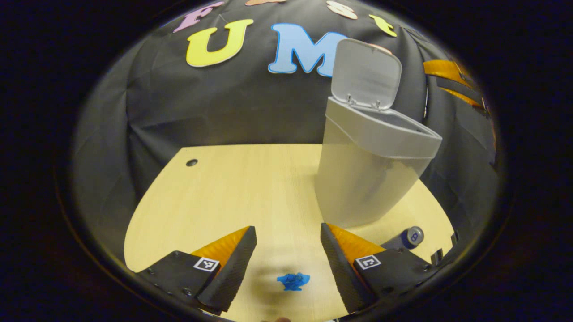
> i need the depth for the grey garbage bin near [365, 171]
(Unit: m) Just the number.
0.189
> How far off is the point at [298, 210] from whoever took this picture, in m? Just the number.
0.348
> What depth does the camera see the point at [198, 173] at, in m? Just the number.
0.451
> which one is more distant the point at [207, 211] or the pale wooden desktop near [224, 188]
pale wooden desktop near [224, 188]
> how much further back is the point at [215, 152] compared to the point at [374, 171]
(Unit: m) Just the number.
0.399
